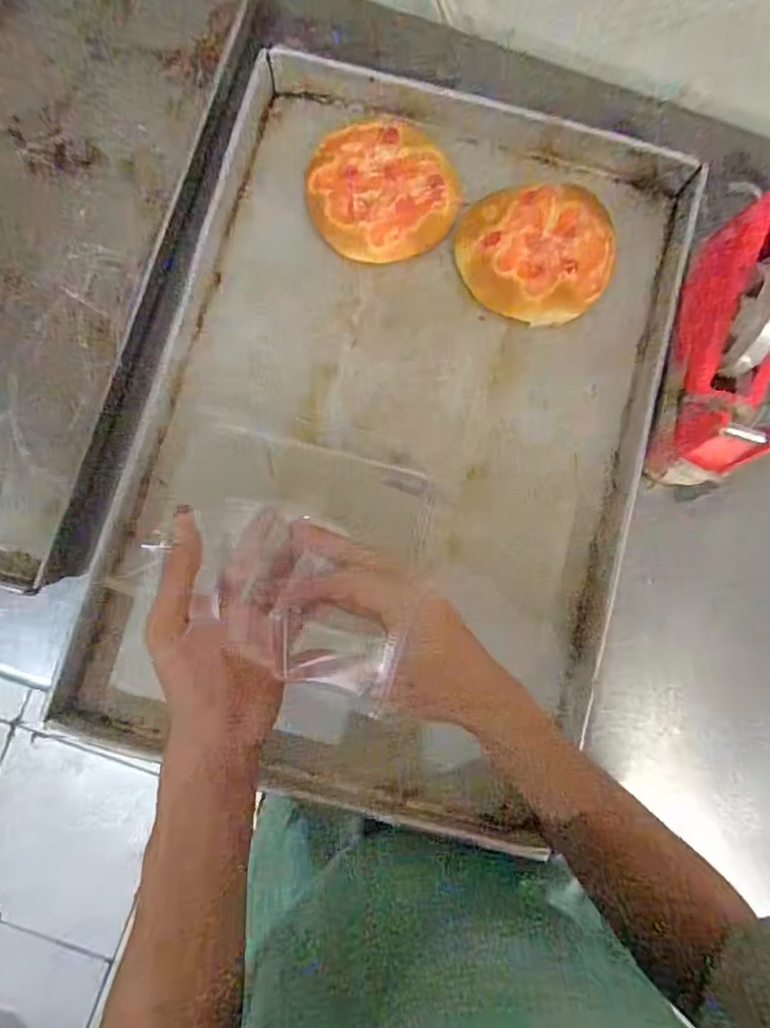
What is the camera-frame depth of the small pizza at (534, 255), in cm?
49.8
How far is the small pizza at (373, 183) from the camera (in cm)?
50.0
